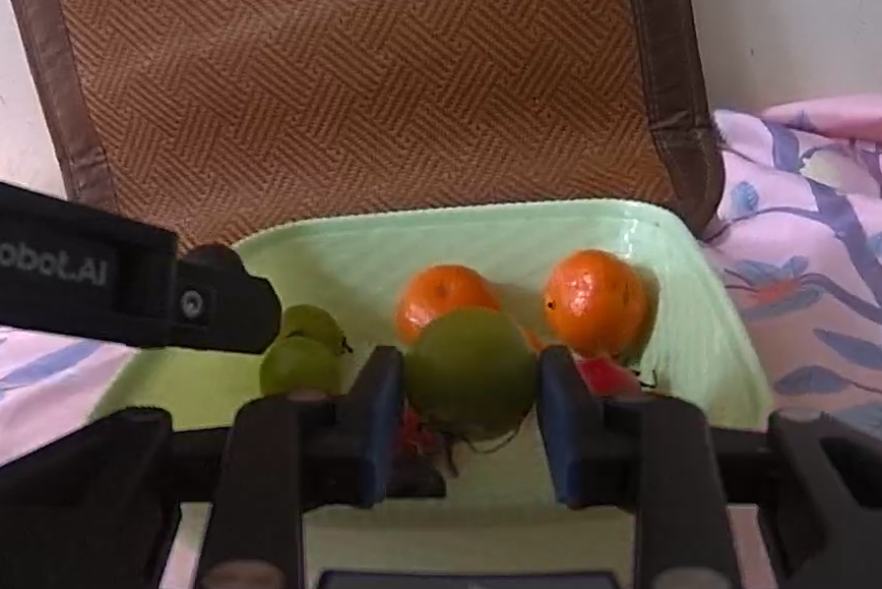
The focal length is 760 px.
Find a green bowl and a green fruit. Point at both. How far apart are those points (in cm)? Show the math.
Green bowl: pixel (497, 521), depth ~ 13.8 cm
Green fruit: pixel (469, 365), depth ~ 13.5 cm
Offset in the image plane ~ 3.3 cm
Depth offset = 13.8 - 13.5 = 0.3 cm
Distance = sqrt(offset in the image plane**2 + depth offset**2) = sqrt(3.3**2 + 0.3**2) = 3.3 cm
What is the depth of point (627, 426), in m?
0.099
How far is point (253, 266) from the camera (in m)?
0.291
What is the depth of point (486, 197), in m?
0.418
